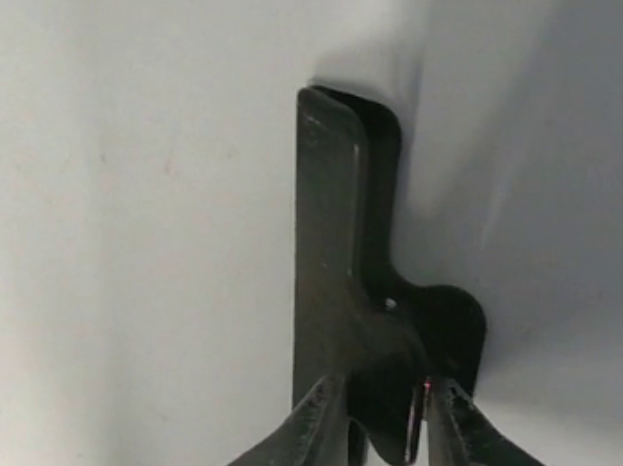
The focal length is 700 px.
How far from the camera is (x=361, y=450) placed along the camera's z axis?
6.69 inches

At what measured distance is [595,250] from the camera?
0.118 metres

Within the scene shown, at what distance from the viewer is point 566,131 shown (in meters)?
0.114

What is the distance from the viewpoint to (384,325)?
13.6cm

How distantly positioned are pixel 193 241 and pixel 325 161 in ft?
0.174

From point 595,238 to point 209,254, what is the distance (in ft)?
0.304

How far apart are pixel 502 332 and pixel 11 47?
5.29 inches

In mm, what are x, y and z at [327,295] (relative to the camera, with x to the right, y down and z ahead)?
(4, 13, 145)

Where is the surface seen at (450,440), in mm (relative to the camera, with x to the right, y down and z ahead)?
(21, 31, 102)

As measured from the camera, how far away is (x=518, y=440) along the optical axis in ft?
0.472

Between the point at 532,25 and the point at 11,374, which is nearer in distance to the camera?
the point at 532,25

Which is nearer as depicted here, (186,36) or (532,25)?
(532,25)

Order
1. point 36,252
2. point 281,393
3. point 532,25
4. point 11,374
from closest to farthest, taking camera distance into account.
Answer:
point 532,25
point 281,393
point 36,252
point 11,374

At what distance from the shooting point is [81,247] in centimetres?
20.1

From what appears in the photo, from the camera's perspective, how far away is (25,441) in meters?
0.277

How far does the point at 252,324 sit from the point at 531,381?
7.1 cm

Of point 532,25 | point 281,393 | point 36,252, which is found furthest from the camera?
point 36,252

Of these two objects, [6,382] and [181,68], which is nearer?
[181,68]

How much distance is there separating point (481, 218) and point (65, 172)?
114mm

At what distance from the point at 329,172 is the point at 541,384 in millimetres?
60

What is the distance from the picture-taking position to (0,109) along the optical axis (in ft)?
0.636

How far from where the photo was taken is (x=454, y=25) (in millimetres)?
118

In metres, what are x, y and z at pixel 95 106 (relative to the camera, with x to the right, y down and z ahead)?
(-0.050, -0.029, 0.174)
